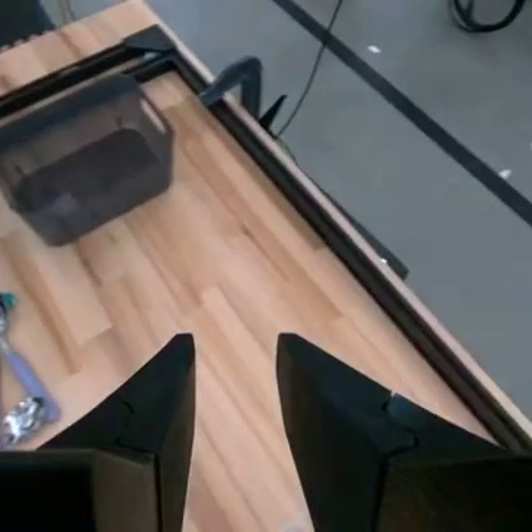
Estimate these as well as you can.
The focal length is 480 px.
I need to center on the silver spoon near column 34, row 413. Shift left or right?
left
How far do the arm's fingertips sit from the dull lavender handle near column 25, row 374?
It's 43.5 cm.
How far is it, along the gripper's heading, from the fingertips to the silver spoon near column 34, row 413?
29.5 cm forward.
